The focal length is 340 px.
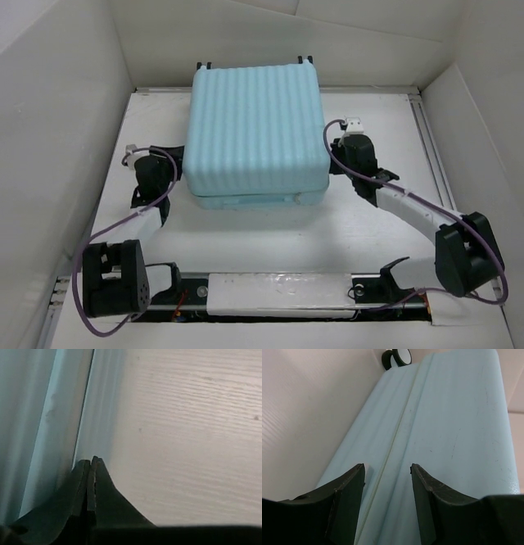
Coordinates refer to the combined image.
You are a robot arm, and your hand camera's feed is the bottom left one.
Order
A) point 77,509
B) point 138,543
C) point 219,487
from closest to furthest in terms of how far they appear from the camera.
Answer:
point 138,543
point 77,509
point 219,487

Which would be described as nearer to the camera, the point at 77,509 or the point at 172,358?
the point at 77,509

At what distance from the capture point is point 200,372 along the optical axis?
0.851ft

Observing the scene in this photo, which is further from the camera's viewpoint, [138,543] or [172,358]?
[172,358]

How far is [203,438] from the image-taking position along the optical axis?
256 millimetres

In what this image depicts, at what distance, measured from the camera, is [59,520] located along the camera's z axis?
0.265 feet

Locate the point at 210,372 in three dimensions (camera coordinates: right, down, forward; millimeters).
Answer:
(62, -59, 259)

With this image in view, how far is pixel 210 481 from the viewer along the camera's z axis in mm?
253

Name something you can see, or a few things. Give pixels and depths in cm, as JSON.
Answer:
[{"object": "white table", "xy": [237, 387], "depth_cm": 25.6}]

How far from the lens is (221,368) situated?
0.258 meters

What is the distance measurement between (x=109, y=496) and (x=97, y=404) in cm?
17.5

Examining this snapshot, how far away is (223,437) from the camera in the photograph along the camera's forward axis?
25.4 centimetres

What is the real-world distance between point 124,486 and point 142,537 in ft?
0.746

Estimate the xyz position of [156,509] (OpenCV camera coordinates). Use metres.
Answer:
(0.019, 0.045, 0.255)

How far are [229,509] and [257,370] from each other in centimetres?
10.6

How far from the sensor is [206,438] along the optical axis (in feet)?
0.838

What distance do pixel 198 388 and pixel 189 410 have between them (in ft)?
0.061

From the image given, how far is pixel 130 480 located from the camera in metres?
0.259
